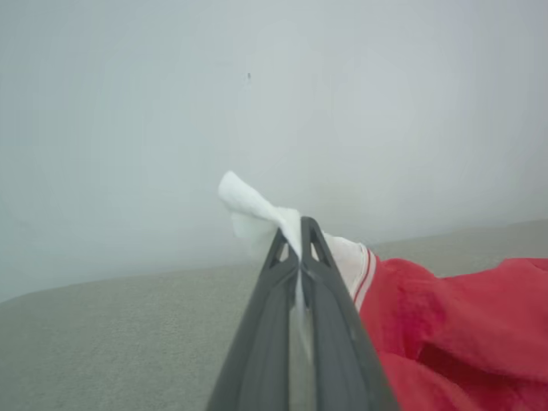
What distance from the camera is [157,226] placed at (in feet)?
1.714

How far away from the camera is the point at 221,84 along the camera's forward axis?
0.452m

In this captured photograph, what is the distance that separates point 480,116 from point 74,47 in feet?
2.375

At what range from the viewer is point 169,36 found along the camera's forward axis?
1.374ft

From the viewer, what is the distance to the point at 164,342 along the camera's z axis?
240 mm

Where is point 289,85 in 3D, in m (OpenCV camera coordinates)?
(0.026, -0.201, 0.467)

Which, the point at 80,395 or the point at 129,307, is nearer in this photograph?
the point at 80,395

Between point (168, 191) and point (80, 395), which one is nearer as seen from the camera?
point (80, 395)

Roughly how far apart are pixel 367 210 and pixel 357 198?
4.0cm

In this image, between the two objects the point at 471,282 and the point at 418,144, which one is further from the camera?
the point at 418,144

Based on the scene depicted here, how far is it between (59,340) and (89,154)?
314mm

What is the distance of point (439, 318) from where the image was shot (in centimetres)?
18.4

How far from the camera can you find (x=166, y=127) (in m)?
0.463

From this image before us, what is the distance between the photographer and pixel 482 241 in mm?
393

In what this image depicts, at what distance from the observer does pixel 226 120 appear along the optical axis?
18.63 inches

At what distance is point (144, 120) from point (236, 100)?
152mm

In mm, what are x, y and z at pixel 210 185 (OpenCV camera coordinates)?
(-115, -36, 509)

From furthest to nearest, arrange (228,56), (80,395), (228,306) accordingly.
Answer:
(228,56), (228,306), (80,395)

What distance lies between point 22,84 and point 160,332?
1.408 ft

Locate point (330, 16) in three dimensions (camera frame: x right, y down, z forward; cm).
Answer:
(9.0, -30.2, 44.0)

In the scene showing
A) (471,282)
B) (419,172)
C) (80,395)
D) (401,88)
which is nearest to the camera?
(80,395)

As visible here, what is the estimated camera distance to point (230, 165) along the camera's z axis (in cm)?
50.1

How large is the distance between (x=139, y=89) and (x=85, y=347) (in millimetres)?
367
